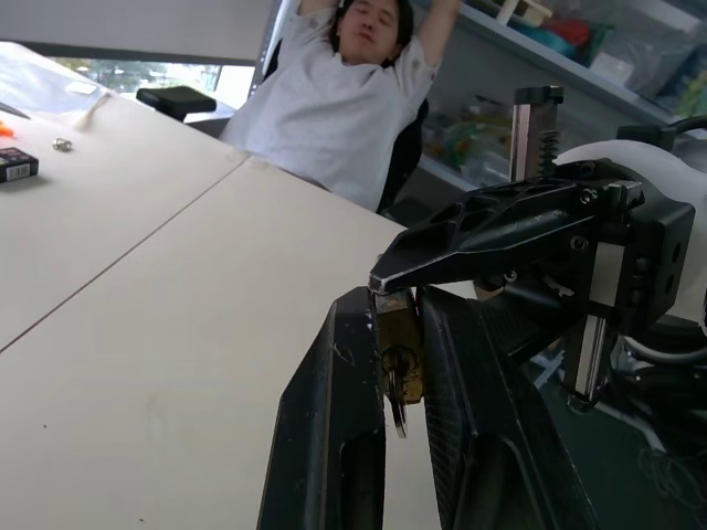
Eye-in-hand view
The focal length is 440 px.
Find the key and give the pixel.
396,411
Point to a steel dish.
There isn't a steel dish in this view.
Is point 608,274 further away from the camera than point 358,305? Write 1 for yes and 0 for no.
1
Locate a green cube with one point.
There isn't a green cube in this view.
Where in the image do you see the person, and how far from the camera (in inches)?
354,99, 37 inches
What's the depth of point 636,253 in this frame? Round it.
roughly 5 inches
